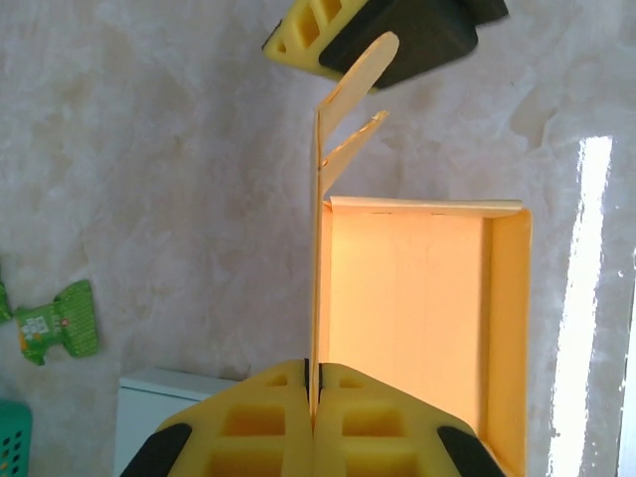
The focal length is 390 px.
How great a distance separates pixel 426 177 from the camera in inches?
11.61

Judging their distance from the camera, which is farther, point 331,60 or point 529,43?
point 529,43

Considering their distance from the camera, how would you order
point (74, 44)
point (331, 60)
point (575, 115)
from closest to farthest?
point (331, 60) < point (575, 115) < point (74, 44)

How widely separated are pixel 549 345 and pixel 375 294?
0.13 m

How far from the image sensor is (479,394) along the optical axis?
0.24m

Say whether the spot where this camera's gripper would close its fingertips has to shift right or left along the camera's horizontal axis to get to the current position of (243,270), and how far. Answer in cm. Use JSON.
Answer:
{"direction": "left", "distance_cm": 5.7}

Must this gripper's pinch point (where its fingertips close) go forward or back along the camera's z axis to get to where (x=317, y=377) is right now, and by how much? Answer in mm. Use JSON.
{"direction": "back", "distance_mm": 18}

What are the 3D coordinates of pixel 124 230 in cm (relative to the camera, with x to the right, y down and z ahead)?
(-17.1, -1.1, 35.7)

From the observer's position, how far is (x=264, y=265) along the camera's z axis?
0.32m

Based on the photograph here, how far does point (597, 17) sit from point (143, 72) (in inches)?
14.48

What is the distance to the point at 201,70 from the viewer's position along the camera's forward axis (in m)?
0.35

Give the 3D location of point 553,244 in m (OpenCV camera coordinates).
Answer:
(0.169, 0.002, 0.272)

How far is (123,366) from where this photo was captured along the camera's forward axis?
1.148 ft

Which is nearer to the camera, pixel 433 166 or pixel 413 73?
pixel 413 73

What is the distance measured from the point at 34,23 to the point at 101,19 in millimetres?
82

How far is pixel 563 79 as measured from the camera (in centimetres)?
27.5

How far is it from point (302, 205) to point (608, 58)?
0.24 metres

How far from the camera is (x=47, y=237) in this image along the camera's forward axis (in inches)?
14.84

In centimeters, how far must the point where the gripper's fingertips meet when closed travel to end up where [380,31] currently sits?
9.3

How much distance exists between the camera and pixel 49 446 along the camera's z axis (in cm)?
36.4

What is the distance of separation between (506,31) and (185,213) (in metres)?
0.29

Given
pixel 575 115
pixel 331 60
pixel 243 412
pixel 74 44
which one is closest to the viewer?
pixel 243 412

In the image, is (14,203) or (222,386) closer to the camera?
(222,386)

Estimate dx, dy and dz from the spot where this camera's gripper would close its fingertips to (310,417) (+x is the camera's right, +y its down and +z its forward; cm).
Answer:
(-0.1, -0.4, -2.7)

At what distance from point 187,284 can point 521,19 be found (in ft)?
1.10

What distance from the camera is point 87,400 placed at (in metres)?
0.36

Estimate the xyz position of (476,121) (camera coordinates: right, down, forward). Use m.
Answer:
(0.122, -0.089, 0.288)
